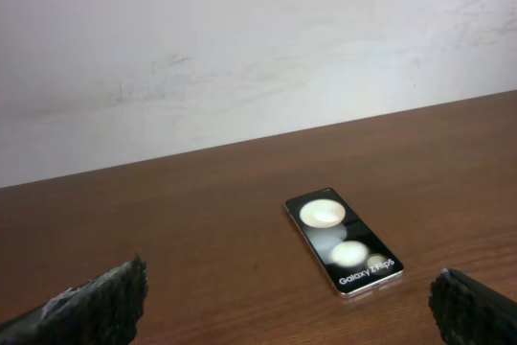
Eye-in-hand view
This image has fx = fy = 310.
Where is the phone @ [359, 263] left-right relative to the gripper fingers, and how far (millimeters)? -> Probably 65 mm to the right.
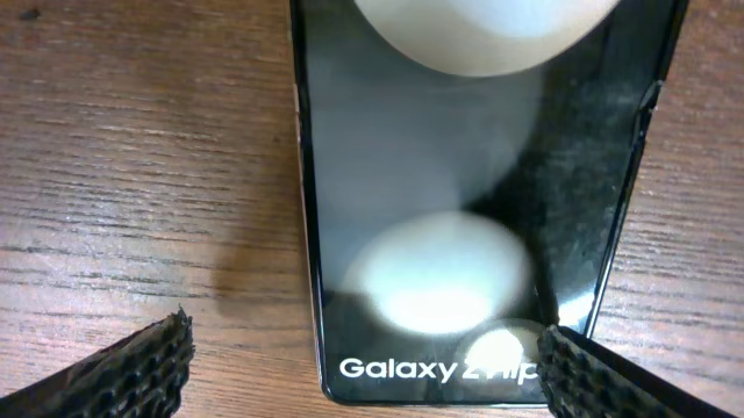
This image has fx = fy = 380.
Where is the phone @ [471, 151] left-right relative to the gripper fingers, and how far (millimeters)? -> Probably 23 mm to the right.
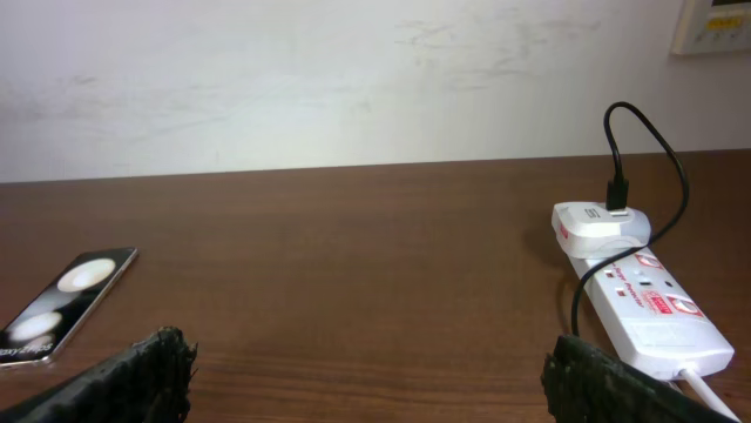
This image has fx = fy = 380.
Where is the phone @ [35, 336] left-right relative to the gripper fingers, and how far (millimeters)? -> Probably 307 mm to the left.
